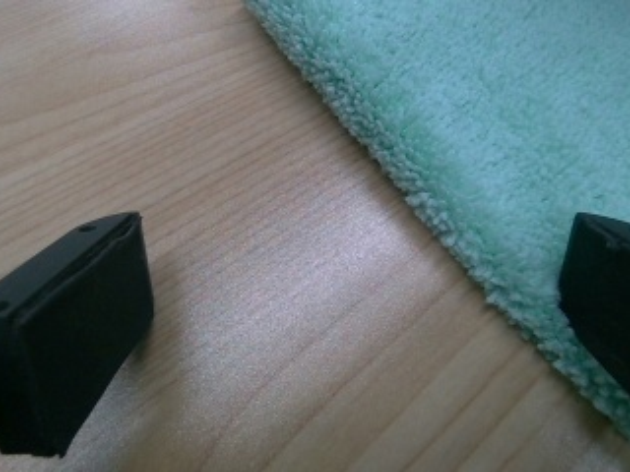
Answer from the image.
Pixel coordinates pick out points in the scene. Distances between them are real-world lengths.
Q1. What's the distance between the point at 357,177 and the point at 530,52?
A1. 5.9 cm

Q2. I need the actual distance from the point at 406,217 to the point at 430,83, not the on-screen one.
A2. 3.5 cm

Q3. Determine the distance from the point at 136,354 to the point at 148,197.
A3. 3.9 cm

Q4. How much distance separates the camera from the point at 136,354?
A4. 9.3 cm

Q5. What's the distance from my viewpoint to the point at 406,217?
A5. 10.3 cm

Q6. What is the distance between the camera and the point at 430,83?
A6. 10.6 cm

